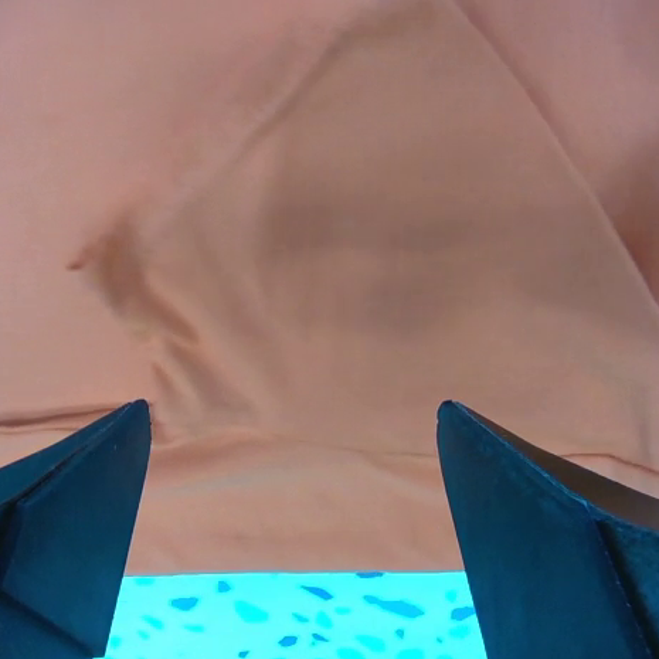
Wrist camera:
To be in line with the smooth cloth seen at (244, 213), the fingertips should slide 1.7 centimetres to the left.
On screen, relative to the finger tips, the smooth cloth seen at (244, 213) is higher.
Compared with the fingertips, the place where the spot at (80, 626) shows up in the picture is lower.
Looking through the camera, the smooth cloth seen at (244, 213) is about 19.4 centimetres away.
